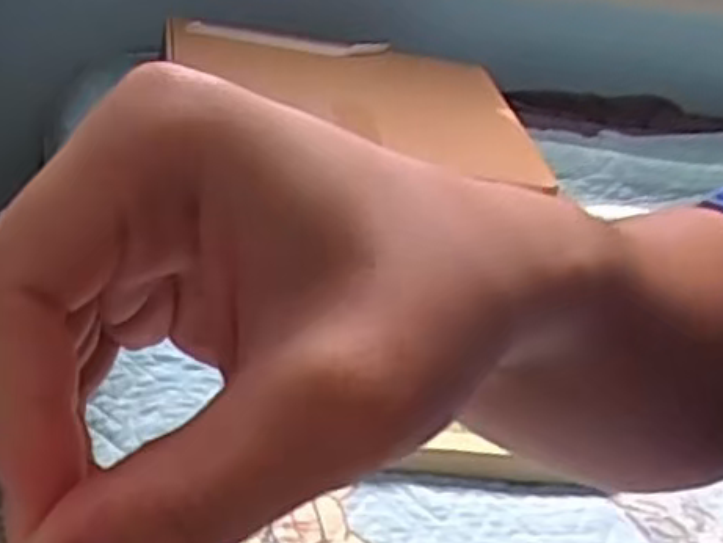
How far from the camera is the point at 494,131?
3.676 feet

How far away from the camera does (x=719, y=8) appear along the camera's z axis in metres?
1.397

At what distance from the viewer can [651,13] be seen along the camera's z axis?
1.375 metres

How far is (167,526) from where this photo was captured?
14.3cm

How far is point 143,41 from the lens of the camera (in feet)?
3.912

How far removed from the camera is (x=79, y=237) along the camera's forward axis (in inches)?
6.01

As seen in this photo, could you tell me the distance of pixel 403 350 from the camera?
157 millimetres

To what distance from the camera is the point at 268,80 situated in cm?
105.5
